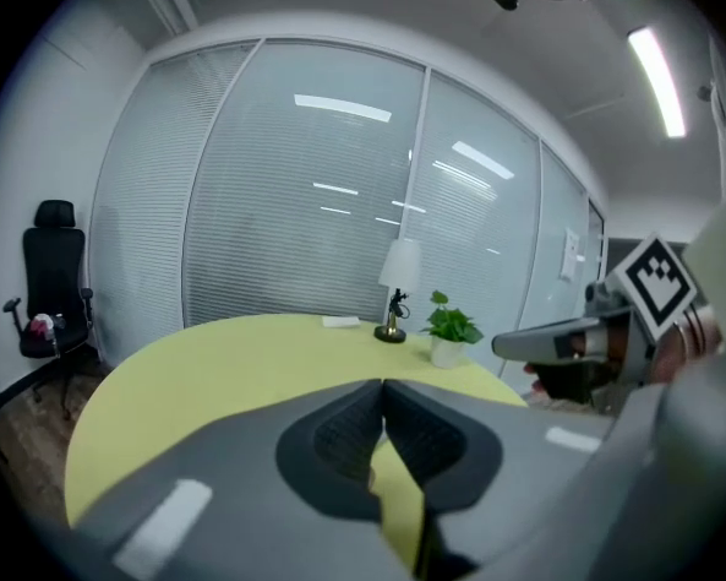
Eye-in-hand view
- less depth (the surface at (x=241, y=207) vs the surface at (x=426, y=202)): surface at (x=241, y=207)
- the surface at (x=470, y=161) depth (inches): 34.0
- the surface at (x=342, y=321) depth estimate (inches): 29.7
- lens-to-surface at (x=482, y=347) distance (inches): 44.1
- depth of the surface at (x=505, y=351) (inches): 5.6
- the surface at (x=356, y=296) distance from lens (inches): 35.9
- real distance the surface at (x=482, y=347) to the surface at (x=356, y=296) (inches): 38.2
